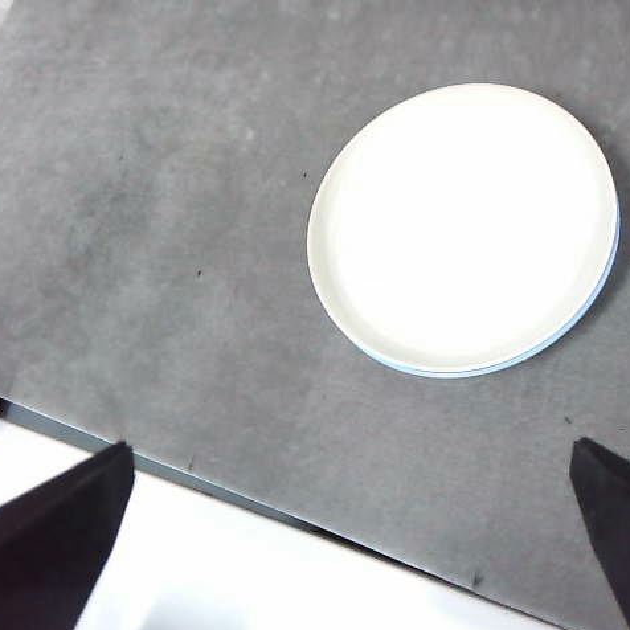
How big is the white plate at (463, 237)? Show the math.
Real size ≈ 20.2 cm
Edge pixels: (322, 301), (604, 160)
Size in pixels = sqrt((604 - 322)^2 + (301 - 160)^2) = 315 px
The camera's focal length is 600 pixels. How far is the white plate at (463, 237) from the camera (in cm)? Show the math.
Distance from the camera = focal length * real size / size in pixels = 600 * 20.2 / 315 = 38.5 cm
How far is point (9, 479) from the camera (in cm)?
50.5
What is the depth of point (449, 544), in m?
0.355
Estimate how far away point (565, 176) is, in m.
0.392
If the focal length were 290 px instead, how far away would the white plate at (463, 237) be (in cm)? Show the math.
Distance from the camera = focal length * real size / size in pixels = 290 * 20.2 / 315 = 18.6 cm
